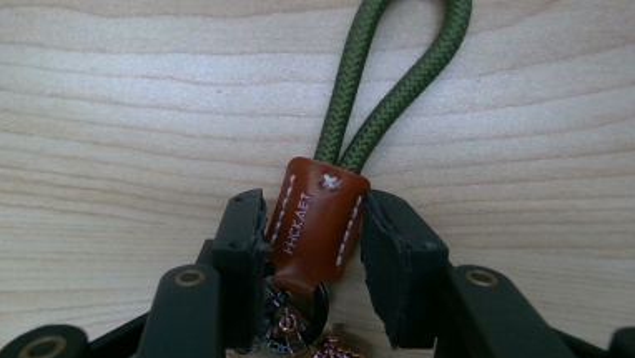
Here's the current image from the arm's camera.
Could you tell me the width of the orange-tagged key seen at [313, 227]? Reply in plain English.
I'd estimate 2.1 centimeters.
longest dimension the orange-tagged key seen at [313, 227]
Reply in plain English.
About 3.2 centimeters.
